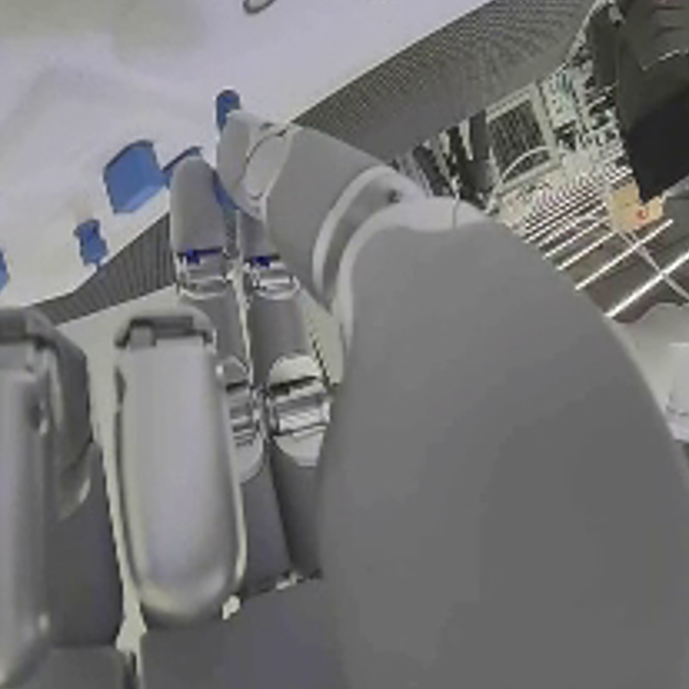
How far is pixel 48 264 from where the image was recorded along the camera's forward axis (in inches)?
9.94

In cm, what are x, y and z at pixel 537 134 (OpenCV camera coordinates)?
(106.5, -92.4, 223.1)

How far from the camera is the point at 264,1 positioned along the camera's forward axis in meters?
0.125

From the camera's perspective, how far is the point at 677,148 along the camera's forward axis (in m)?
2.283

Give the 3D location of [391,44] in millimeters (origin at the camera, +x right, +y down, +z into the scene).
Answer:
(23, -126, 215)

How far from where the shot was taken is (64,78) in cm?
11.0

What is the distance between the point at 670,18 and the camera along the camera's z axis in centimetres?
121.7

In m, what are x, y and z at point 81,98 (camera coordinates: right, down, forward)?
(-0.086, -0.062, 0.123)

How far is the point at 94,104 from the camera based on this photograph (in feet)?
0.428

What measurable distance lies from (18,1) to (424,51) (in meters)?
0.236

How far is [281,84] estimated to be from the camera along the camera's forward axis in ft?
0.641

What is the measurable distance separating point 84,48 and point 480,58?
1.018 ft

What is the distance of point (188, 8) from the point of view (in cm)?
11.1

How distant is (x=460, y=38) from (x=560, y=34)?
18.4cm

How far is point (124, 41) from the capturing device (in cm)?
11.0
